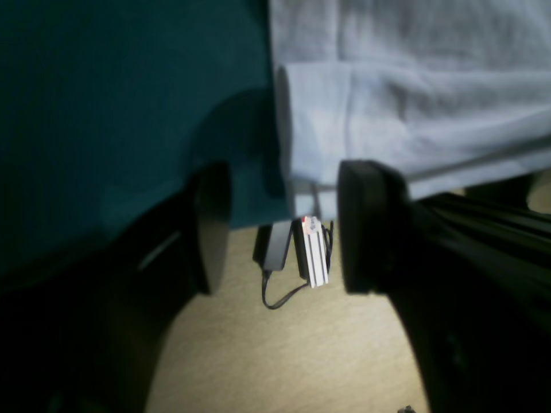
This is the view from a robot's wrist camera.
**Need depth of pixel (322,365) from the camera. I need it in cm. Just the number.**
113.9

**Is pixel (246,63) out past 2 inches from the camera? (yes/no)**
yes

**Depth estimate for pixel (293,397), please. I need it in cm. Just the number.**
114.2

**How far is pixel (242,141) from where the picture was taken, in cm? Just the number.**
13.9

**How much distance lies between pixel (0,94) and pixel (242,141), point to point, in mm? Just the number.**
87

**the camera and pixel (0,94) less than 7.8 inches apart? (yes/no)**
yes

